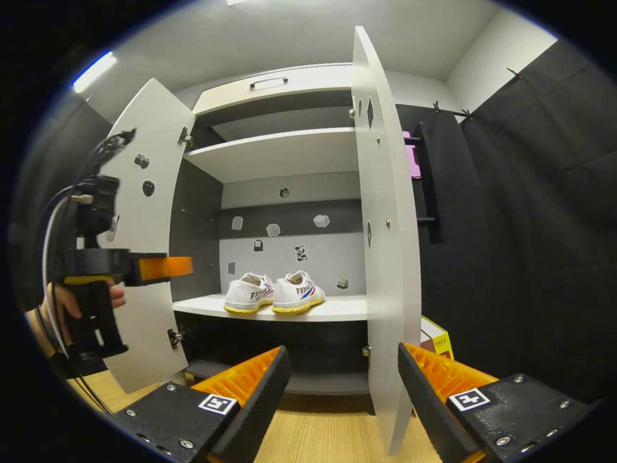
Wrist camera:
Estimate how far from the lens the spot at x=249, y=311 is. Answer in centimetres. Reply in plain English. Roughly 41.9 cm from the viewpoint.
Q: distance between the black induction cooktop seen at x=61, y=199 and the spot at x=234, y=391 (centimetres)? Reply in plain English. The camera can't see the black induction cooktop from here.
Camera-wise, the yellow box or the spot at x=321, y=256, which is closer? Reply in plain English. The nearer one is the yellow box.
